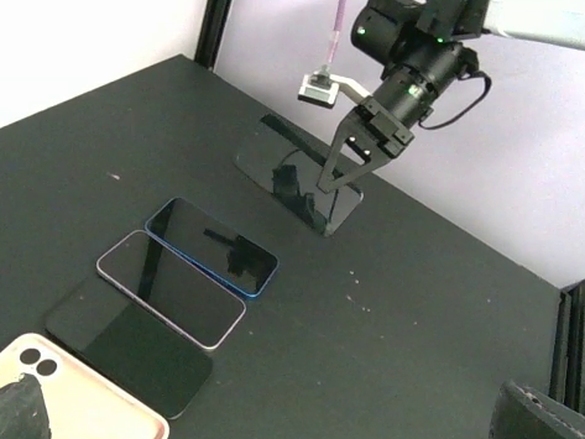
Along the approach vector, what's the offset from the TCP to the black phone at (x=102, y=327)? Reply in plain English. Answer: Looks like 28.9 cm.
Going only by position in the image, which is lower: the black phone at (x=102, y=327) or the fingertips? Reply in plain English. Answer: The fingertips are lower in the image.
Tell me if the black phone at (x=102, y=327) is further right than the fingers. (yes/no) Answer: no
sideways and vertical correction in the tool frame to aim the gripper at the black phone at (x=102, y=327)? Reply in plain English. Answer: The gripper should go 15.5 cm left and 18.7 cm down.
